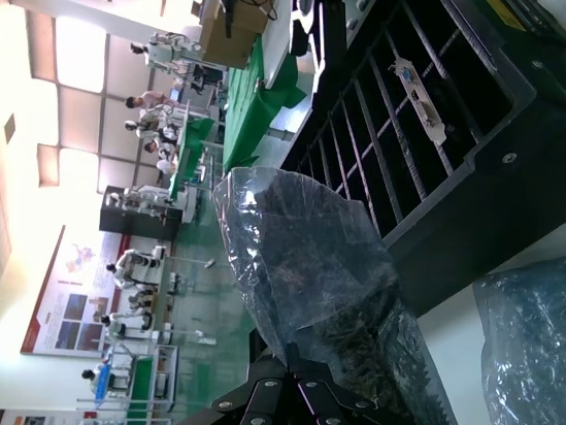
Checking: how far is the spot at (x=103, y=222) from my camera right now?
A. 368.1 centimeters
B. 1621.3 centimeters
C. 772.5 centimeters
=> C. 772.5 centimeters
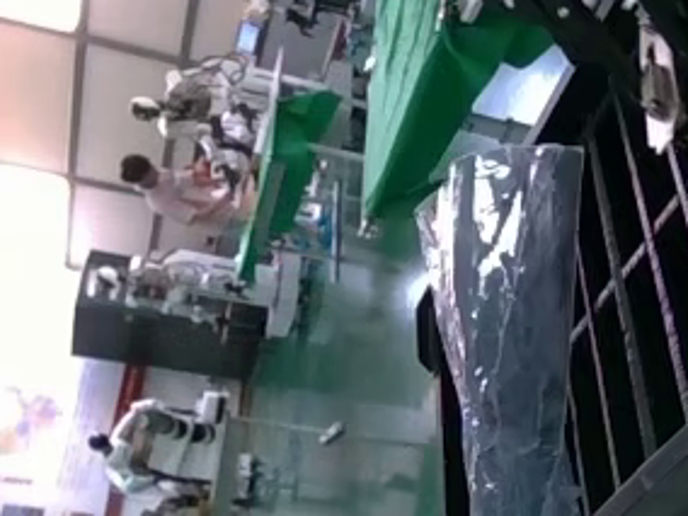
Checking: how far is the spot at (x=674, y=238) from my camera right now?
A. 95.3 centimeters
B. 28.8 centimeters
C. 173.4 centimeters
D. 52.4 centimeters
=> D. 52.4 centimeters
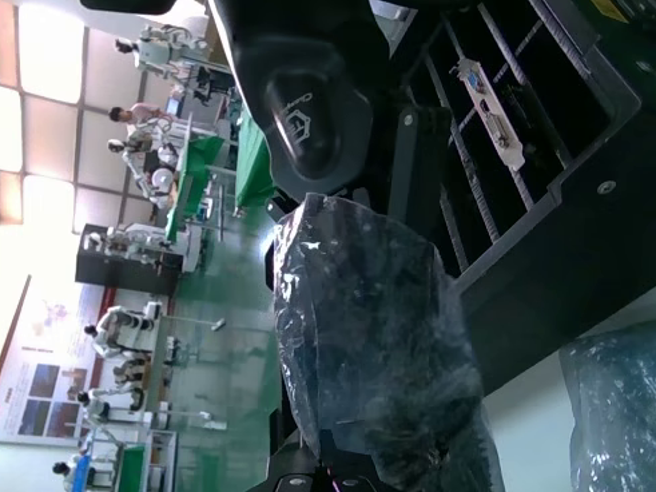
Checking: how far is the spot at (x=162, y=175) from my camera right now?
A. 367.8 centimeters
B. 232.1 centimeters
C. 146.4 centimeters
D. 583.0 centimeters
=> D. 583.0 centimeters
